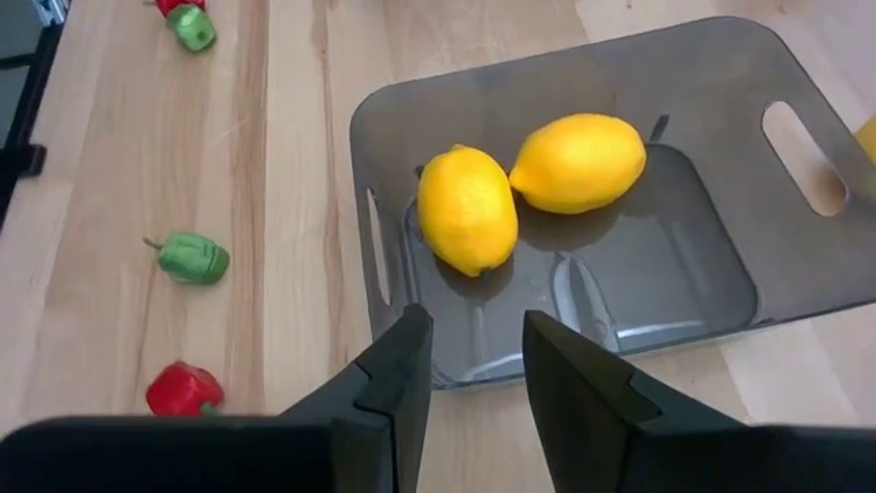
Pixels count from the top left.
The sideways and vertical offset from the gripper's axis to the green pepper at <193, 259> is 0.153 m to the left and 0.039 m down.
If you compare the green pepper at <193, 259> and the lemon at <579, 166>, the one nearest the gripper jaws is the lemon.
